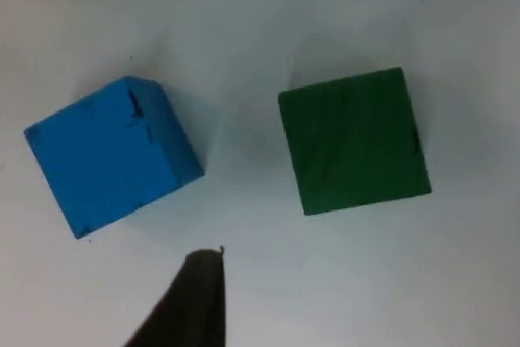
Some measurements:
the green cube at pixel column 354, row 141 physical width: 48 mm.
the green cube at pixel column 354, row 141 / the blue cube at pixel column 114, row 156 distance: 95 mm.
